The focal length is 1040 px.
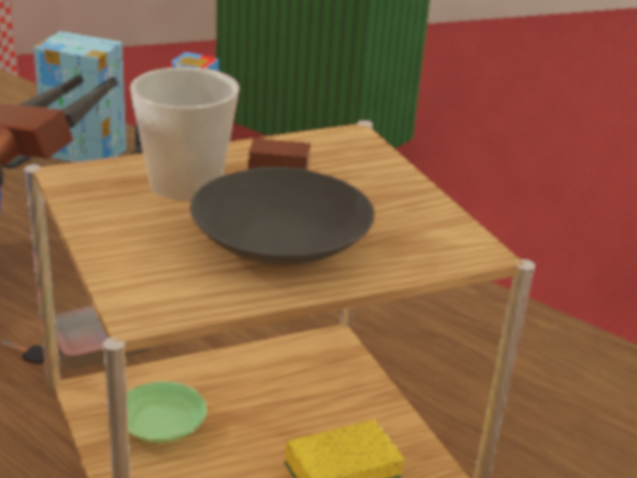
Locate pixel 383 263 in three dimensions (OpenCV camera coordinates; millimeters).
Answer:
(48, 19, 785)

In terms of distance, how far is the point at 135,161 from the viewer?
91.1cm

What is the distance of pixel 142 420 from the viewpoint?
0.95 metres

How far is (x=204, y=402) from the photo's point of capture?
96.1 cm

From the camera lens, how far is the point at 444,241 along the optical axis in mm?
820

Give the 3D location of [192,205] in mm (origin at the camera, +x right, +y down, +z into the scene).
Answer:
(-96, -25, 787)

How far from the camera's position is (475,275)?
78.1cm

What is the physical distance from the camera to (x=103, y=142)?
1.42 meters

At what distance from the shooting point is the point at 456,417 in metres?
1.01

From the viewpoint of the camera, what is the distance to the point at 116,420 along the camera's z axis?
2.291ft

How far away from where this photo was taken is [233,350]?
1068 millimetres

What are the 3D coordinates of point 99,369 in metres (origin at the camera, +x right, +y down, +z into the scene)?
(-0.222, 0.132, 1.039)
